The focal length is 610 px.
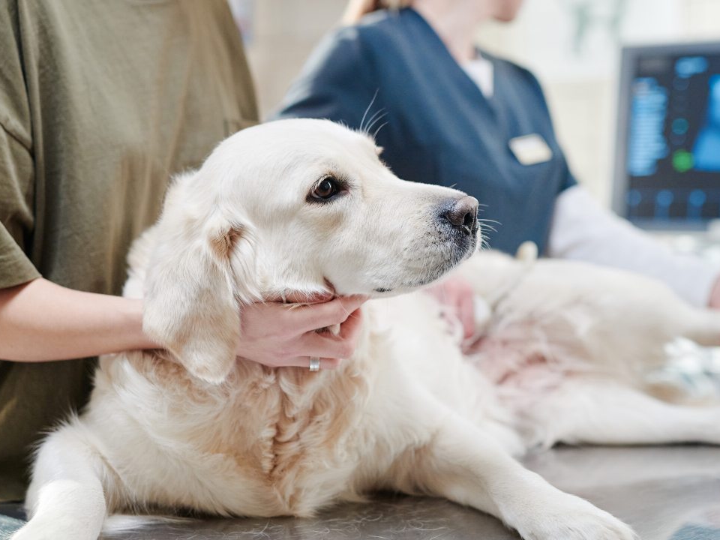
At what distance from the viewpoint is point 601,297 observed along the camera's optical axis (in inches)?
47.9

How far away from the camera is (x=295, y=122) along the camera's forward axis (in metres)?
0.76

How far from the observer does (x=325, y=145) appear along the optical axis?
2.40 ft

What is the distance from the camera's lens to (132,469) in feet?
2.41

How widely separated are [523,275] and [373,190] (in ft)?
2.05

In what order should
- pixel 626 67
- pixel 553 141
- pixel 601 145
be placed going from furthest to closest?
1. pixel 601 145
2. pixel 626 67
3. pixel 553 141

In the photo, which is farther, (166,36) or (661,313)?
(661,313)

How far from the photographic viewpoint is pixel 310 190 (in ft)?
2.32

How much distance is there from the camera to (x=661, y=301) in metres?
1.21

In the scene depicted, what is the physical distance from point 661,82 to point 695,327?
1.06m

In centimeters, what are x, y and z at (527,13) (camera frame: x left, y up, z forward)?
(-71, 109, 262)

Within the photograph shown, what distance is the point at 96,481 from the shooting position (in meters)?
0.69

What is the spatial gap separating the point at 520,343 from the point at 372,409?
538 mm

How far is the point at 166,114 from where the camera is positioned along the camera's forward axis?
3.20ft

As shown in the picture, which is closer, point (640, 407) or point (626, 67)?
point (640, 407)

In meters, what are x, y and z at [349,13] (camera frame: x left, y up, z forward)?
(0.03, 0.65, 1.54)

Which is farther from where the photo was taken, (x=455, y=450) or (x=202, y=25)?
(x=202, y=25)

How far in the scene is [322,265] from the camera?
72 centimetres

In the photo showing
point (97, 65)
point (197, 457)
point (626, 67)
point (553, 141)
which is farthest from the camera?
point (626, 67)

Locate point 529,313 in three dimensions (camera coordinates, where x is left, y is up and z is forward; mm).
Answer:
(-335, -86, 1225)

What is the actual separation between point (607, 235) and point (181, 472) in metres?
1.22

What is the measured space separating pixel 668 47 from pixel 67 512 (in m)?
2.02

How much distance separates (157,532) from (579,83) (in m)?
2.42
